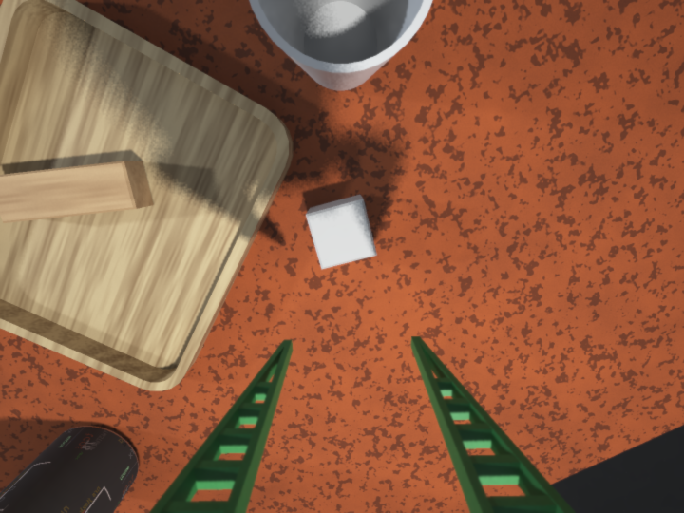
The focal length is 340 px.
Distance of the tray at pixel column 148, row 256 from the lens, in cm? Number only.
22.3
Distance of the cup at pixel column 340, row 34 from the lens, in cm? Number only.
19.0
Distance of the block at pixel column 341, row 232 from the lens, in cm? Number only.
19.0
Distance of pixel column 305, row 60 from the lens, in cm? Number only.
12.3
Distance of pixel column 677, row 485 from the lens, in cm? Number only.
147.3
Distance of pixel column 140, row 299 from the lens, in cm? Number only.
23.1
